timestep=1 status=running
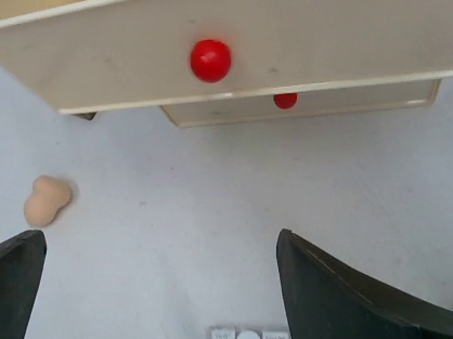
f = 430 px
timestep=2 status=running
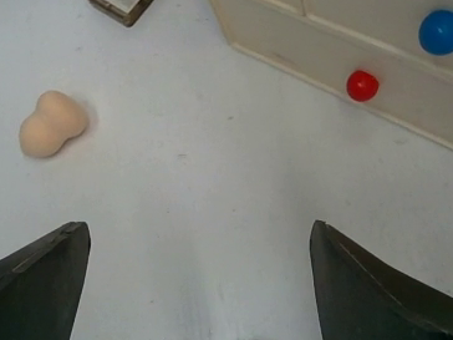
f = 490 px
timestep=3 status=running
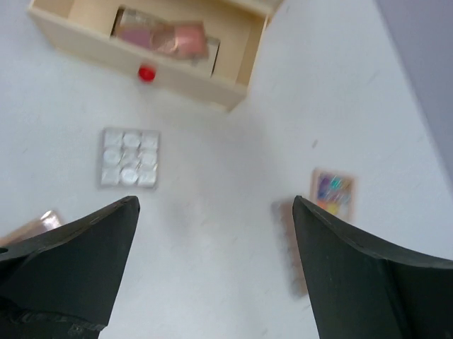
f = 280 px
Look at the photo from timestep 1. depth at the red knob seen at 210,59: 18.0 cm
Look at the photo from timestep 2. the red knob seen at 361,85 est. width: 1.8 cm
